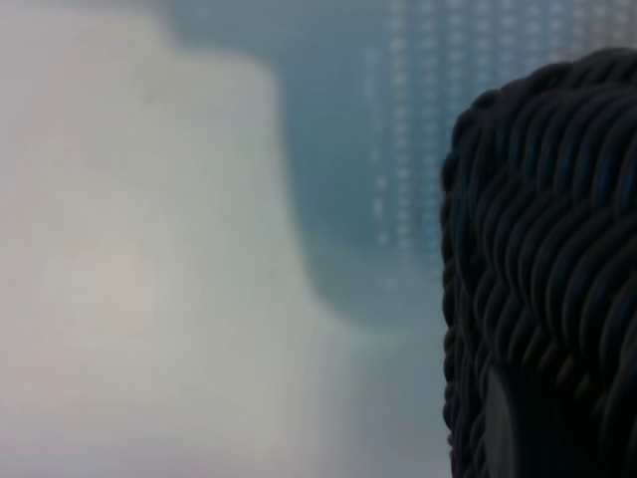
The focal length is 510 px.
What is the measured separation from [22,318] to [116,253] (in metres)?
0.042

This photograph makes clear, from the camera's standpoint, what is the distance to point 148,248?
7.83 inches

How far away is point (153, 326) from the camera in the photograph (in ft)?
0.701

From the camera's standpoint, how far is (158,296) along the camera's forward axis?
20.9cm

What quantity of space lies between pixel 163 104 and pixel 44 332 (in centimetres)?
10.0

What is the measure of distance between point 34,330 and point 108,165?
7.2 cm

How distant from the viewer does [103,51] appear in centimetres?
16.6

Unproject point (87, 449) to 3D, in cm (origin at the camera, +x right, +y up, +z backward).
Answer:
(-10.2, -9.7, -22.4)

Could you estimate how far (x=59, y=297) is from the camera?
0.641 feet

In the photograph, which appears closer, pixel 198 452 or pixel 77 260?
pixel 77 260

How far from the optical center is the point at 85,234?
0.189 meters

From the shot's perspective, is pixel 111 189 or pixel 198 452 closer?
pixel 111 189

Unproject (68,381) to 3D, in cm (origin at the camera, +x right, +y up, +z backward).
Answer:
(-10.4, -6.3, -20.9)

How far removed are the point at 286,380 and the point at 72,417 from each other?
0.091 meters

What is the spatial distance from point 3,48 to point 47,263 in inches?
2.94

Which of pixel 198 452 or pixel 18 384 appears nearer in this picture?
pixel 18 384

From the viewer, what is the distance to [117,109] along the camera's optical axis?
17.4 centimetres

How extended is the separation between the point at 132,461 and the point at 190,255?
0.351ft

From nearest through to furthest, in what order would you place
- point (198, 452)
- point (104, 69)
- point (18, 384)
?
point (104, 69)
point (18, 384)
point (198, 452)

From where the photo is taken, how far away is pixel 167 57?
0.565 ft

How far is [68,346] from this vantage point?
0.670 feet

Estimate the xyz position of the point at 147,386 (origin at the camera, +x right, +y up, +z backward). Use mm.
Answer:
(-77, -70, -225)

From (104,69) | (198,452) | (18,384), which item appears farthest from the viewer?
(198,452)
